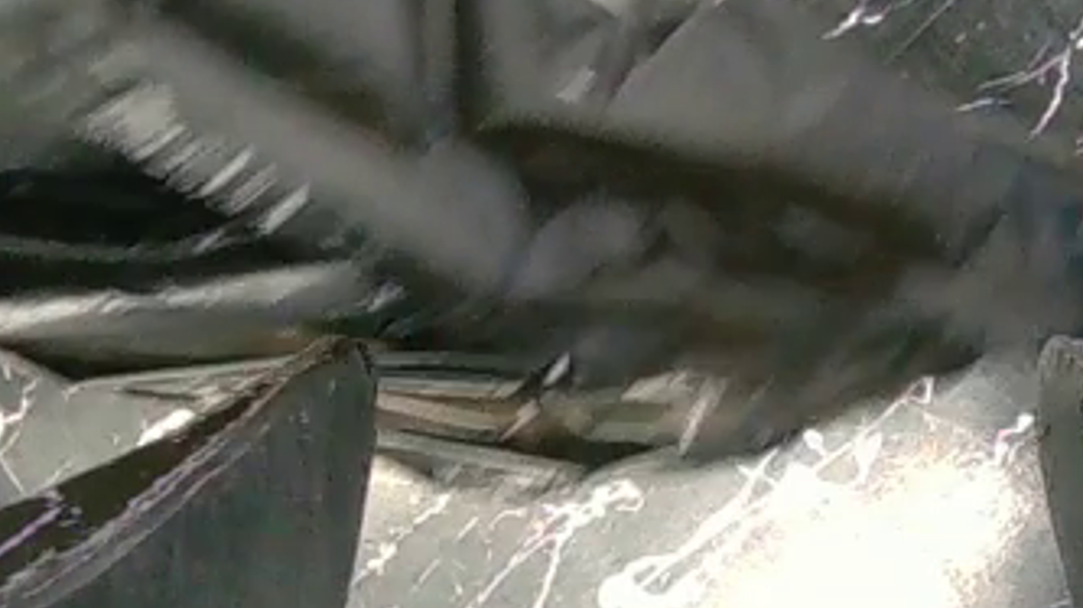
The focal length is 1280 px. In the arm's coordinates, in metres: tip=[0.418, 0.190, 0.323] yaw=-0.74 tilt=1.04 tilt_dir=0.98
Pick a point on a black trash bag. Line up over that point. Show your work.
Black trash bag: at (108, 47)
Going straight down, the gripper lands at: (938, 394)
Offset right in the image ≈ -0.062 m
Offset up in the image ≈ 0.037 m
Image right, in the arm's axes = (cos(yaw), sin(yaw)) = (cos(-0.74), sin(-0.74)) = (0.738, -0.674)
Image up, in the arm's axes = (-sin(yaw), cos(yaw)) = (0.674, 0.738)
Move = offset right × image right + offset up × image up = -0.062 × (0.738, -0.674) + 0.037 × (0.674, 0.738) = (-0.021, 0.069) m
Target = tip + move = (0.418, 0.190) + (-0.021, 0.069) = (0.397, 0.259) m
Distance to move = √((-0.021)² + 0.069²) = 0.072 m
Lined up before the move (within 0.02 m)? 0.072 ≥ 0.02, so no
